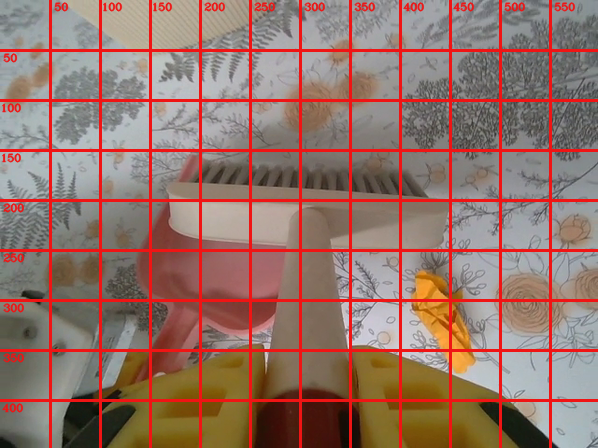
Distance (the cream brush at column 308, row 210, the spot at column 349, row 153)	12.4 cm
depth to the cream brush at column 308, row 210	18.3 cm
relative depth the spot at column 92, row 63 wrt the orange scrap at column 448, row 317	17.1 cm
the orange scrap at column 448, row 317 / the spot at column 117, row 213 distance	30.4 cm
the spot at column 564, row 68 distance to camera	25.5 cm
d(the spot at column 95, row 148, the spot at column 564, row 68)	41.9 cm
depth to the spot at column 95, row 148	37.6 cm
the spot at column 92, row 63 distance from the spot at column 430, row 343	43.8 cm
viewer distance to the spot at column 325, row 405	7.3 cm
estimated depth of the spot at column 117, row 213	35.1 cm
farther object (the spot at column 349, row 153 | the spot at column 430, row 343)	the spot at column 349, row 153
